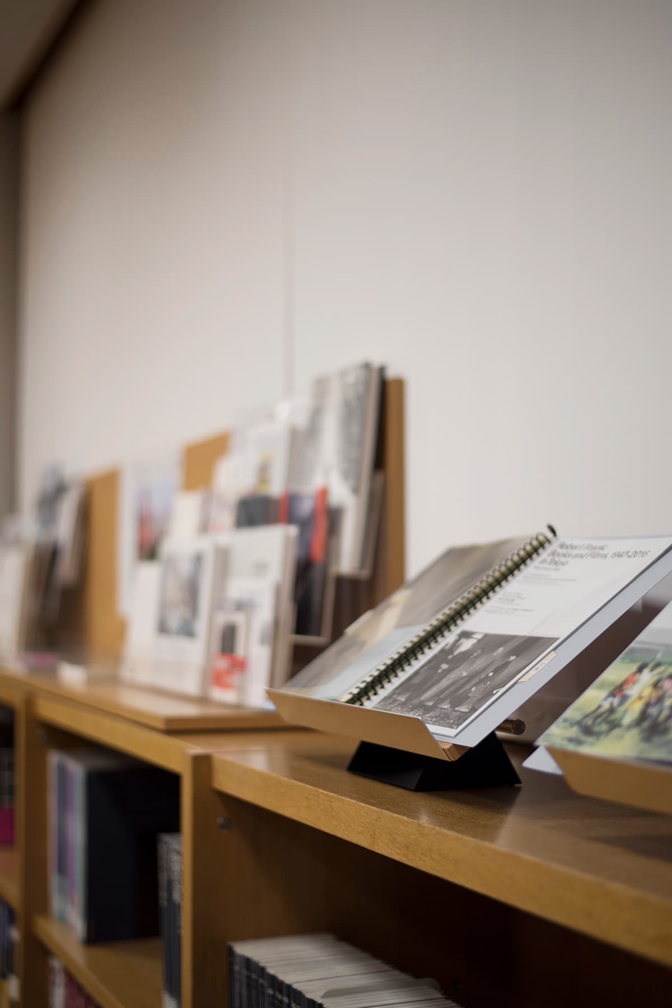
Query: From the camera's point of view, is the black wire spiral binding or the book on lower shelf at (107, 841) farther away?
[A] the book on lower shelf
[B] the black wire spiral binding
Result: [A] the book on lower shelf
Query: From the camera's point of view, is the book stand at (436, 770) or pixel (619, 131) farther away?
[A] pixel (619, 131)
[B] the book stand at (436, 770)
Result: [A] pixel (619, 131)
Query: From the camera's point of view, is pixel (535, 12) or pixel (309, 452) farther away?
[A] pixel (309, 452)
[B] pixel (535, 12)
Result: [A] pixel (309, 452)
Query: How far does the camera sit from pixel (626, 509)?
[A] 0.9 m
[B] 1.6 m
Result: [B] 1.6 m
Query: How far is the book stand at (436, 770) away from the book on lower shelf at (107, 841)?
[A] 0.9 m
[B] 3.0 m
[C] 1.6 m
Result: [A] 0.9 m
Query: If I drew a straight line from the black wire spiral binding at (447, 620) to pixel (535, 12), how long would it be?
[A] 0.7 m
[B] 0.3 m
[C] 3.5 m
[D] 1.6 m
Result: [A] 0.7 m
